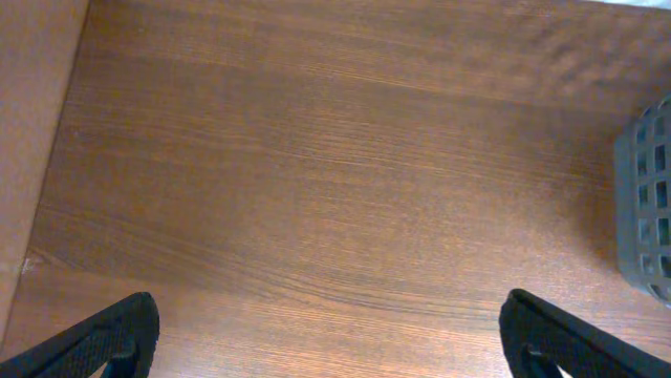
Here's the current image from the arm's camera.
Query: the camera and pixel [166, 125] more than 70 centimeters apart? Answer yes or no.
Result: no
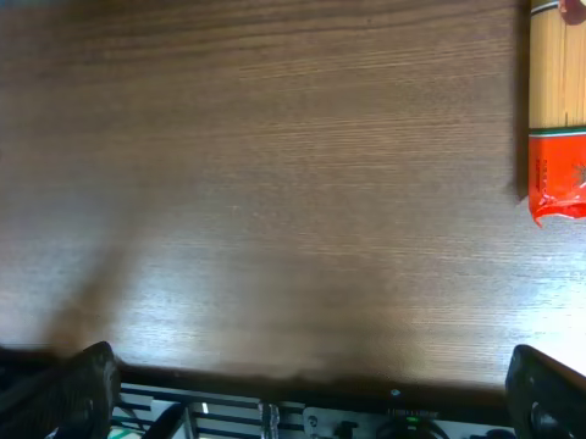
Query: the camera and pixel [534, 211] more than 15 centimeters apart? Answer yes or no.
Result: yes
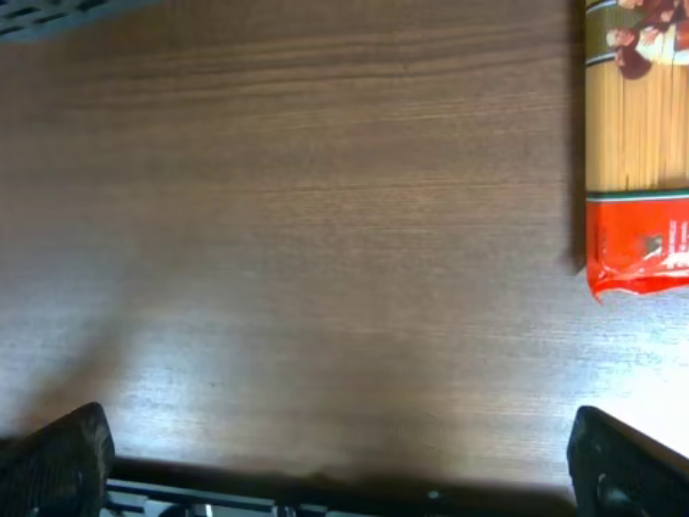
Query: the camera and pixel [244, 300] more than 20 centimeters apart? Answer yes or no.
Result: yes
